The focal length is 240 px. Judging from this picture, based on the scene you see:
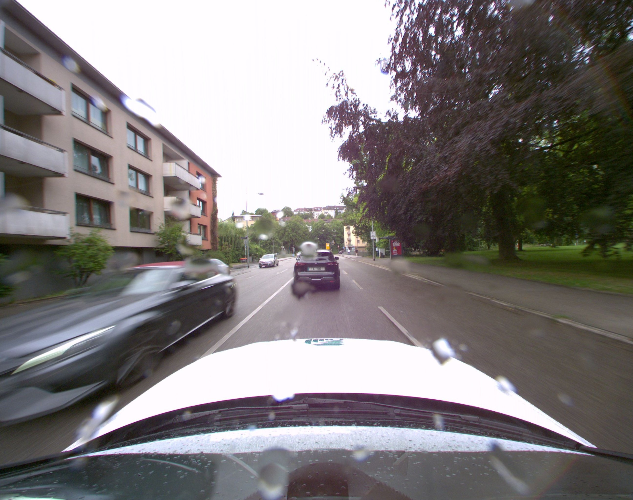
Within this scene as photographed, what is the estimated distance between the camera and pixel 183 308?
389cm

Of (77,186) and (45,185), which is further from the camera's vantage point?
(77,186)

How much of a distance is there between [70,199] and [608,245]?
22.3m

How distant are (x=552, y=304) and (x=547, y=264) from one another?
8903mm

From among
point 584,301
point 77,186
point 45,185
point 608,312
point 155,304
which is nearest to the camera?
point 155,304

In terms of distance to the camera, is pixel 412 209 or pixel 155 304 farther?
pixel 412 209

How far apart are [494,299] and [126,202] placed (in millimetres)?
19863

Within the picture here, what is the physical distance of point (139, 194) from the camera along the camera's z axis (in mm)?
16508

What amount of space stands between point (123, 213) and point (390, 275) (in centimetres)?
1697

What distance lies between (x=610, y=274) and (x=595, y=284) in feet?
7.58

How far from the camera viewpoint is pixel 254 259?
41.4 m

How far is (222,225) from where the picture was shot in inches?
1623

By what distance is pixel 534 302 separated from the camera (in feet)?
19.7

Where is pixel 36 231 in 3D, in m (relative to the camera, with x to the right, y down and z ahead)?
(-11.24, -0.66, 9.37)

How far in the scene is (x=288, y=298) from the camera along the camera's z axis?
25.6 ft

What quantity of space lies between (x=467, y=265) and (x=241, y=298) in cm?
1326

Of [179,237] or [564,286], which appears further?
[179,237]

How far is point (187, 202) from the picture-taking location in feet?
69.7

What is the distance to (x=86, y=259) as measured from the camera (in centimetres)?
1129

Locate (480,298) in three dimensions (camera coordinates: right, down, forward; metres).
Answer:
(4.78, 1.48, 7.08)

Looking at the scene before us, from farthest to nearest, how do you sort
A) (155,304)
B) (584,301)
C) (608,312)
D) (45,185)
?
(45,185) > (584,301) > (608,312) > (155,304)

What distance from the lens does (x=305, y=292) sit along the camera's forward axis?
860cm

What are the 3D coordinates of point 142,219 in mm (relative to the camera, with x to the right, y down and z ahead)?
(-14142, -2238, 18727)
